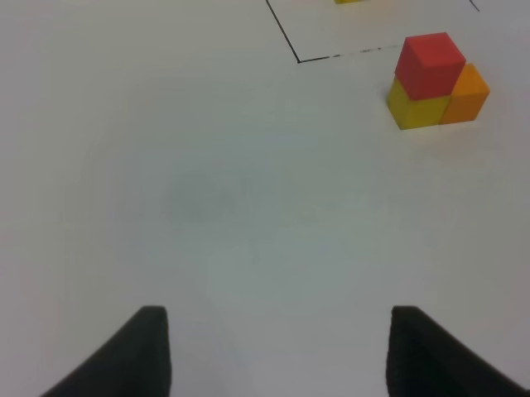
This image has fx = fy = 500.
gripper to the red block at pixel column 431, row 62 move?? left right up down fwd back
A: right by 0.134 m; up by 0.017 m; forward by 0.330 m
B: left by 0.134 m; up by 0.017 m; forward by 0.330 m
Answer:
A
In this wrist-cam shot, is the matte orange cube at pixel column 469, row 93 on the left or the right side of the fingers?
A: right
B: left
Answer:
A
do i go right to grab the yellow block at pixel column 426, row 112?
A: No
B: Yes
Answer:
B
The matte orange cube at pixel column 469, row 93: still ahead of the fingertips after they advance 0.49 m in the direction they face?
A: No
B: Yes
Answer:
A
